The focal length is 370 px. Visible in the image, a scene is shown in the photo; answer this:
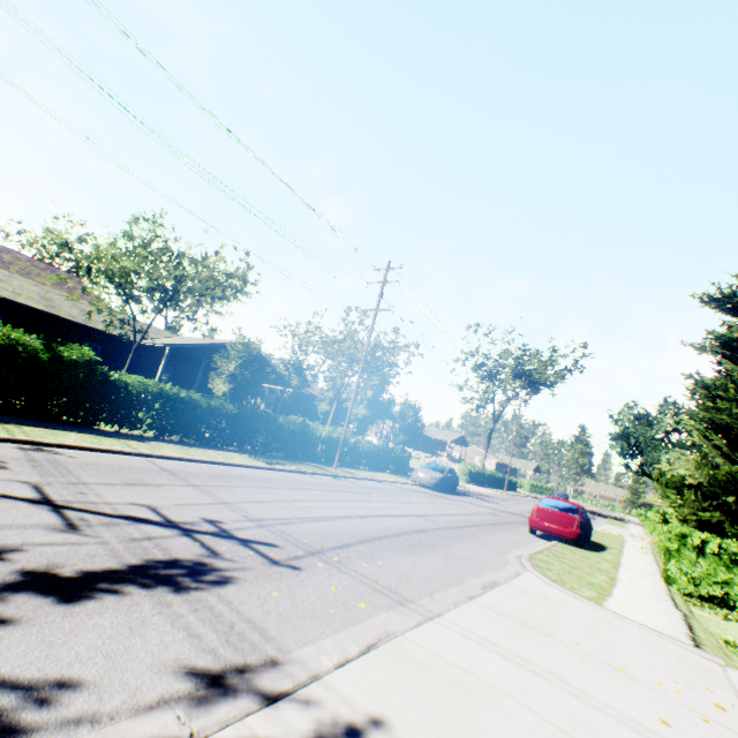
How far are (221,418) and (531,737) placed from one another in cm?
1568

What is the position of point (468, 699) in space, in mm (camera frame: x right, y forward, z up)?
(863, 3193, -2859)

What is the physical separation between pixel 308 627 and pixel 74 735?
2.09m

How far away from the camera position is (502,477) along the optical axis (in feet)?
163

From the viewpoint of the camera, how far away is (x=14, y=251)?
39.1 meters

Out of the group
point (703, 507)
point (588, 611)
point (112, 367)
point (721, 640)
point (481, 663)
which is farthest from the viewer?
point (112, 367)

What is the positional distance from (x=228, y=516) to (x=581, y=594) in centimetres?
713

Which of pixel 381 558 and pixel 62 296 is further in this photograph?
pixel 62 296

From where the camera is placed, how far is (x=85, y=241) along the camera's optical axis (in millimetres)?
16625

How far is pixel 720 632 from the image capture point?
766 centimetres

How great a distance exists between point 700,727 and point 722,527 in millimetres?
11788

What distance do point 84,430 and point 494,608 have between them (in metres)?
12.3

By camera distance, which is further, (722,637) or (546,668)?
(722,637)

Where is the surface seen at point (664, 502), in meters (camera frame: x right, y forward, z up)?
(10.56, 13.17, -4.75)

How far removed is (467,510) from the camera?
17.3 m

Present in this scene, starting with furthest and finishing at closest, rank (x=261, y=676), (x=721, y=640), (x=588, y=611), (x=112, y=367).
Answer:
(x=112, y=367), (x=721, y=640), (x=588, y=611), (x=261, y=676)

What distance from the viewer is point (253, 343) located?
22.7 meters

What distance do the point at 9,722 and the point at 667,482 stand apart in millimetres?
18302

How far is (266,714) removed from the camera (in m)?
2.54

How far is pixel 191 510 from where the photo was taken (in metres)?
6.66

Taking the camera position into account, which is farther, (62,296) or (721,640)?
(62,296)

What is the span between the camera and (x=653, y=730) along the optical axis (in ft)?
11.5

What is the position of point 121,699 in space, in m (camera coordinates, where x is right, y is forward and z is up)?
(-1.58, 2.36, -2.12)
